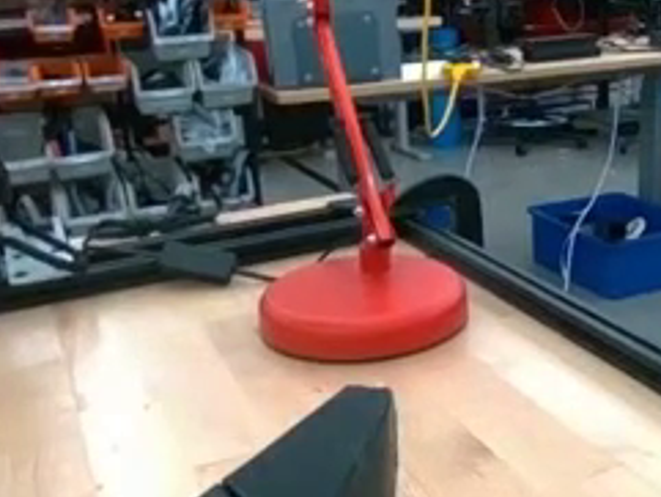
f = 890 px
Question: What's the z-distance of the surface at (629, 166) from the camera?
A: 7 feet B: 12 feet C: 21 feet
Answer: B

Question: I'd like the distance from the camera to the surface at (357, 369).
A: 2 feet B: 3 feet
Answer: A

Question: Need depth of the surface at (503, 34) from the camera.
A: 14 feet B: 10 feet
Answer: B

